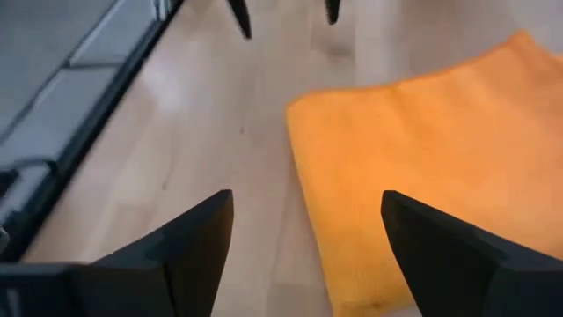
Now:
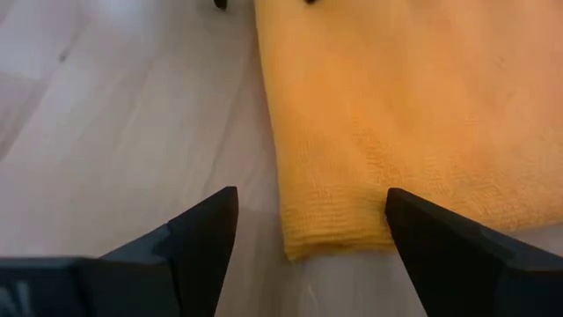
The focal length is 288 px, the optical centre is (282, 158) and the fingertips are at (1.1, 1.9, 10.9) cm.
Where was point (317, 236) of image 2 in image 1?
[355, 302]
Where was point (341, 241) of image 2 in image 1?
[374, 303]
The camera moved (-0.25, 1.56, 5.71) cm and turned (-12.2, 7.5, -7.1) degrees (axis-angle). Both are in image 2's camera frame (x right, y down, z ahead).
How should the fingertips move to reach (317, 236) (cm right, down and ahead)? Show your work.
In image 1: (355, 302)
Lens distortion: small
Without the rotation = (355, 302) rotated by (12.2, -7.5, 7.1) degrees = (299, 235)
Disparity in x = 299 - 317 = -18 px
Pixels from centre = 299 - 282 = 17 px
Depth = (focal length * move right - pixels from centre * move ahead) / disparity = (288 * (-0.25) - 17 * 5.71) / (-18) = (-72 - 97.07) / (-18) = -169.07 / (-18) = 9.4 cm
Right of the camera = (x - centre x) * depth / focal length = (317 - 282) * 9.4 / 288 = 1.1 cm
Down from the camera = (y - centre y) * depth / focal length = (236 - 158) * 9.4 / 288 = 2.5 cm
Offset = (right, down, depth) - fingertips = (1.1, 2.5, 9.4) - (1.1, 1.9, 10.9) = (0.0, 0.6, -1.5) cm
Would closing now pinch that exact spot? yes
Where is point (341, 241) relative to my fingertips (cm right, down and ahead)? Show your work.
In image 1: (374, 303)
Lens distortion: small
Without the rotation = (374, 303) rotated by (12.2, -7.5, 7.1) degrees = (315, 237)
Disparity in x = 315 - 341 = -26 px
Pixels from centre = 315 - 282 = 33 px
Depth = (focal length * move right - pixels from centre * move ahead) / disparity = (288 * (-0.25) - 33 * 5.71) / (-26) = (-72 - 188.43) / (-26) = -260.43 / (-26) = 10.0 cm
Right of the camera = (x - centre x) * depth / focal length = (341 - 282) * 10.0 / 288 = 2.0 cm
Down from the camera = (y - centre y) * depth / focal length = (241 - 158) * 10.0 / 288 = 2.9 cm
Offset = (right, down, depth) - fingertips = (2.0, 2.9, 10.0) - (1.1, 1.9, 10.9) = (0.9, 1.0, -0.9) cm
Would closing now pinch that exact spot? yes
